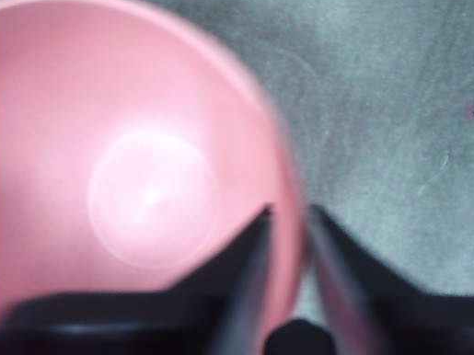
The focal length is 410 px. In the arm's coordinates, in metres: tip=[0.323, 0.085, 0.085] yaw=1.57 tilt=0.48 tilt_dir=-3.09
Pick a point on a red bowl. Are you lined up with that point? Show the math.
Red bowl: at (141, 147)
Going straight down, the gripper lands at: (296, 227)
Offset right in the picture ≈ -0.071 m
Offset up in the picture ≈ 0.029 m
Picture right, in the arm's axes = (cos(yaw), sin(yaw)) = (cos(1.57), sin(1.57)) = (0.001, 1.000)
Picture up, in the arm's axes = (-sin(yaw), cos(yaw)) = (-1.000, 0.001)
Move = offset right × picture right + offset up × picture up = -0.071 × (0.001, 1.000) + 0.029 × (-1.000, 0.001) = (-0.029, -0.071) m
New position = tip + move = (0.323, 0.085) + (-0.029, -0.071) = (0.294, 0.014) m
Distance to move = √((-0.029)² + (-0.071)²) = 0.077 m
Lined up (within 0.02 m)? 0.077 ≥ 0.02, so no
